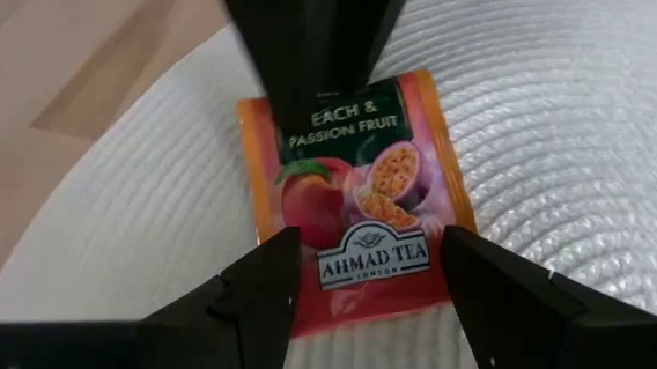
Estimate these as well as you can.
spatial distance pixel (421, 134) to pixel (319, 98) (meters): 0.03
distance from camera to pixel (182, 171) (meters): 0.11
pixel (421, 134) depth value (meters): 0.11
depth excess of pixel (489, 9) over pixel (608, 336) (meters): 0.08
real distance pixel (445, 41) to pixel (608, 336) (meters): 0.10
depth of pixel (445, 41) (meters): 0.12
